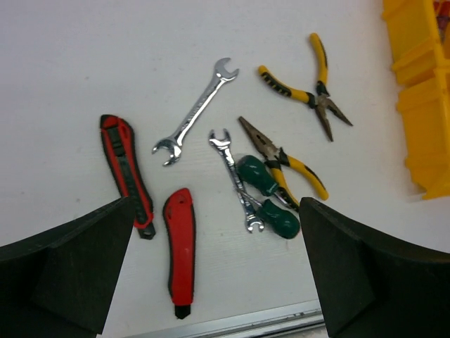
<question>Is the gripper going to be short of the shorter wrench near column 228, row 155 even after moving 400 mm in the direction it points?
A. No
B. Yes</question>
<answer>A</answer>
<question>If the hand keeps moving straight where it points, how far until the fingertips are level with the long silver wrench near column 197, row 113?
A. 208 mm
B. 376 mm
C. 115 mm</question>
<answer>A</answer>
<question>The long silver wrench near column 197, row 113 - right of the hand or not?
A. No
B. Yes</question>
<answer>A</answer>
<question>Side offset from my fingertips to the shorter wrench near column 228, row 155?</question>
<answer>8 mm to the right.</answer>
